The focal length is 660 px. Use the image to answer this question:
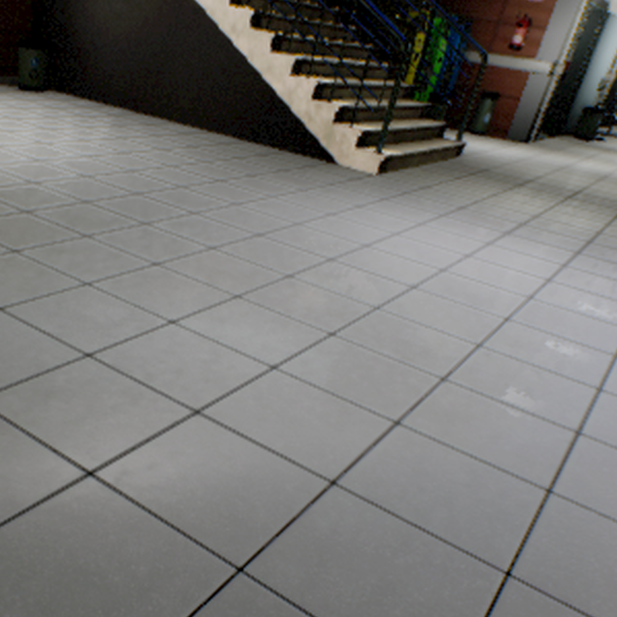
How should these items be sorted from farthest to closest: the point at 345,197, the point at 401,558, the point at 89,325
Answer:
1. the point at 345,197
2. the point at 89,325
3. the point at 401,558

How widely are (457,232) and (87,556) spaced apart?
4.34 metres

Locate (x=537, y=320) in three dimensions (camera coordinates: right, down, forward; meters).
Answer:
(1.13, 0.10, 3.76)

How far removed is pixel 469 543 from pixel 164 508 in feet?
2.72

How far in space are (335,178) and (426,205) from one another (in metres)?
0.90

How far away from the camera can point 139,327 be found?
2621 millimetres

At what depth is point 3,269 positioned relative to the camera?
2863mm

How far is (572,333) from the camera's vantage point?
12.1ft

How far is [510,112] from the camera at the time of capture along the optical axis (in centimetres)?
1219

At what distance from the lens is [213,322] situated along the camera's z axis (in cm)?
282

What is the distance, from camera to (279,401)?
2322 millimetres

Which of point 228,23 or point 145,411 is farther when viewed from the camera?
point 228,23

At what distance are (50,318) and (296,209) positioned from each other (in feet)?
9.13

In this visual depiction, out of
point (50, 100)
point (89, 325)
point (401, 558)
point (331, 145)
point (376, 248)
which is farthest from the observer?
point (50, 100)

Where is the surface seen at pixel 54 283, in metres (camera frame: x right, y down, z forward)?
(-1.14, -0.11, 2.84)

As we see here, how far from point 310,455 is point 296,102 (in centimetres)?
574

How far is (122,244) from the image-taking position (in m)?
3.53

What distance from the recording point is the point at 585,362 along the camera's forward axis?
10.9ft

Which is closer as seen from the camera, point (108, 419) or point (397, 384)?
point (108, 419)

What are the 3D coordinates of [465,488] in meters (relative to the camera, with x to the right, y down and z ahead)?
(0.46, 0.56, 2.09)

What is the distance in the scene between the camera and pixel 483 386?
9.27 ft

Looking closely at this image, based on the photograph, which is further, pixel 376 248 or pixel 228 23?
pixel 228 23

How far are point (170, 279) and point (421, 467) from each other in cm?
160
